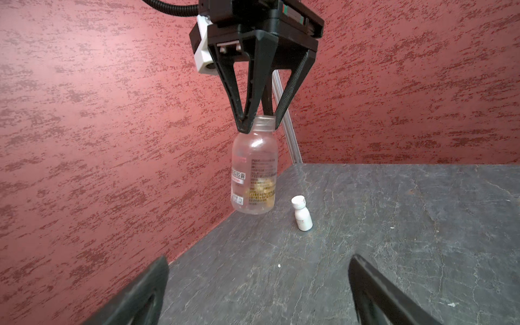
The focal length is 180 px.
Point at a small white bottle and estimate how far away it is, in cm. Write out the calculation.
Location: (302, 214)
Endpoints: (296, 196), (307, 230)
Size in pixels = √((307 - 296)² + (230 - 196)²) = 36 px
Physical size ≈ 8.0 cm
Depth = focal length × physical size / size in pixels = 180 × 8.0 / 36 = 40.0 cm
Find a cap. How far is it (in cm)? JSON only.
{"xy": [264, 122], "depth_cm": 18.0}
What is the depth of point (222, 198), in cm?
63.6
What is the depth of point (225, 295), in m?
0.351
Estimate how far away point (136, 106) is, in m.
0.467
